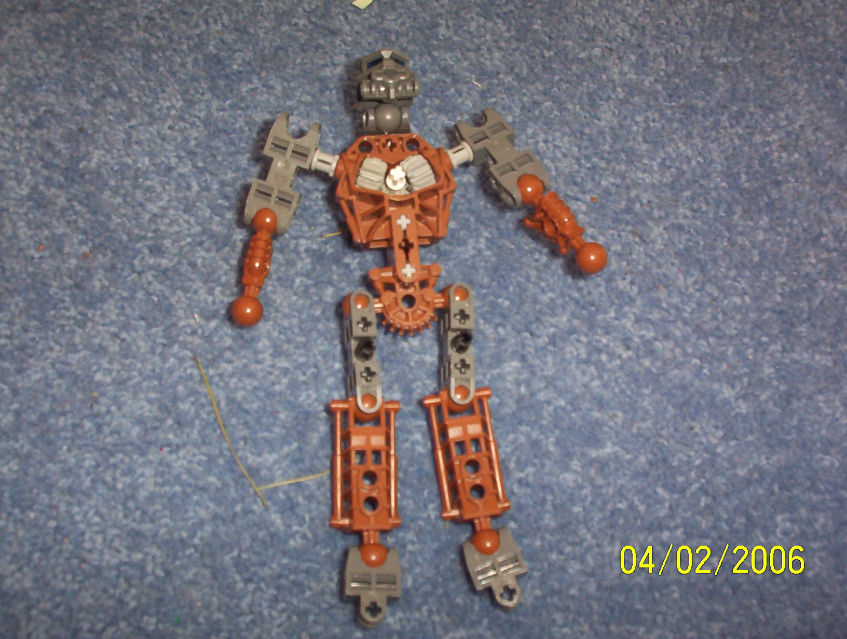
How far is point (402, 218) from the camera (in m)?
0.291
